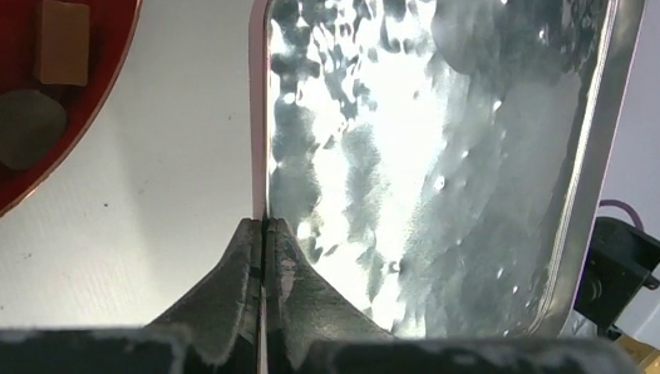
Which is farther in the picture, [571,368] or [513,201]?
[513,201]

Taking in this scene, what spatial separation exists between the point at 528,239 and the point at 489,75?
0.087 metres

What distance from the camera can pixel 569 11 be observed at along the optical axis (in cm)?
21.3

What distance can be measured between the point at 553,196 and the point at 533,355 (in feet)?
0.765

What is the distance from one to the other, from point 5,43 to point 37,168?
0.188ft

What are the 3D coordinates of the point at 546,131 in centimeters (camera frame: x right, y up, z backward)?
(8.8, 2.3, -23.1)

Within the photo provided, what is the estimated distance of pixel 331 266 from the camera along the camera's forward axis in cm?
17.5

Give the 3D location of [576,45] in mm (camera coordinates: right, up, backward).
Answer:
(97, 57, -223)

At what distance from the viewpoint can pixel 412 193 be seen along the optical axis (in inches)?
7.50

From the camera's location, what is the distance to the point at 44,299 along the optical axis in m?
0.257

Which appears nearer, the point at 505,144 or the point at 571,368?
the point at 571,368

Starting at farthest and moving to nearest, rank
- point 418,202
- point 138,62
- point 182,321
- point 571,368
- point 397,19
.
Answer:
1. point 138,62
2. point 418,202
3. point 397,19
4. point 182,321
5. point 571,368

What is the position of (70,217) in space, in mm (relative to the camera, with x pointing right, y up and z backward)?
(-130, -16, -260)

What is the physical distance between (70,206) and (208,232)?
0.088 m

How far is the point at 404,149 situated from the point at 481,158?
0.042 metres

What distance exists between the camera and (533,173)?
0.236m

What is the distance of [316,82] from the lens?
0.148 meters

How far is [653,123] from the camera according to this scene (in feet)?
2.345

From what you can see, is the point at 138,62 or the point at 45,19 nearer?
the point at 45,19

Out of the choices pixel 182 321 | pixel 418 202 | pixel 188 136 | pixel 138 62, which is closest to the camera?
pixel 182 321

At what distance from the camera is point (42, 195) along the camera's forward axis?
247 mm

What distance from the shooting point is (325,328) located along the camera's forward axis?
7.6 cm

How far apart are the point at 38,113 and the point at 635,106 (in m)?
0.716
